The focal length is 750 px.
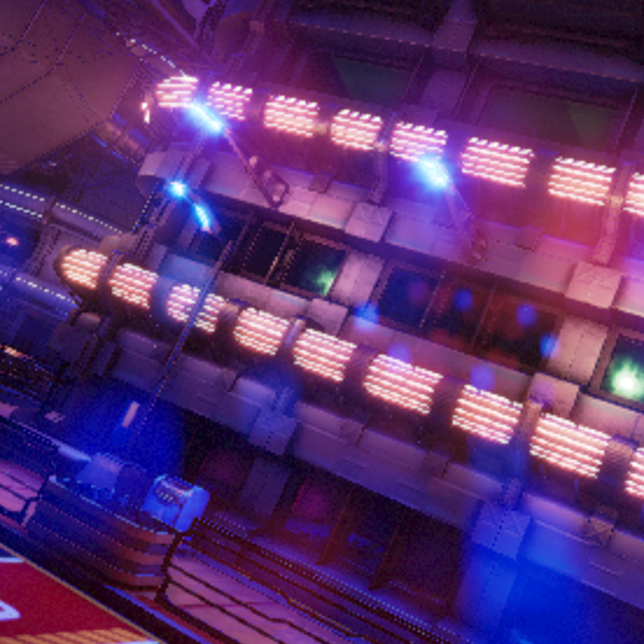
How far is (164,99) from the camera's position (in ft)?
62.8

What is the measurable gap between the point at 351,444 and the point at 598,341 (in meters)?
5.10

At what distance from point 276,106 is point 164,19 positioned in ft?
46.2

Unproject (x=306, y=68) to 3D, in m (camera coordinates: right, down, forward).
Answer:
(-0.20, -6.26, 19.08)

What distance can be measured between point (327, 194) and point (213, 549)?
25.1 feet

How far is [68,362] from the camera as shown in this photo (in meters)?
18.0

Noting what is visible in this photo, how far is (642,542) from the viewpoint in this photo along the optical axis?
37.4ft

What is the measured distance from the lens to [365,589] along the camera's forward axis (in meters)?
13.6

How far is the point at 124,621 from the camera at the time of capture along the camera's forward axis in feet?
33.9

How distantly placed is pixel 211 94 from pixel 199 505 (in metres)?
9.28

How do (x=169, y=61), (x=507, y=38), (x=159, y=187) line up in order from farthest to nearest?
(x=169, y=61)
(x=159, y=187)
(x=507, y=38)

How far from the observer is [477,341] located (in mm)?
14403

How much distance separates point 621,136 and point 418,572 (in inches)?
369

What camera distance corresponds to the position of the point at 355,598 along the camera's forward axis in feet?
31.4

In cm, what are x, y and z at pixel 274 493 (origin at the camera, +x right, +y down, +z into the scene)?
(-81, 344, 1536)

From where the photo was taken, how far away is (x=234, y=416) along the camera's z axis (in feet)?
52.1

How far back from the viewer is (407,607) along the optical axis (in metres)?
13.2

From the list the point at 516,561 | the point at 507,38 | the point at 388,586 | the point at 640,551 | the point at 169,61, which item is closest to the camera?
the point at 640,551

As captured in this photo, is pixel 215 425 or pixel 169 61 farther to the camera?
pixel 169 61

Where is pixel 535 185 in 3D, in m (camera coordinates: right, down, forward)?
(4.06, -2.56, 13.55)

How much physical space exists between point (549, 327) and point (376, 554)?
548 cm

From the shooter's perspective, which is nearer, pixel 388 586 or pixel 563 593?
pixel 563 593
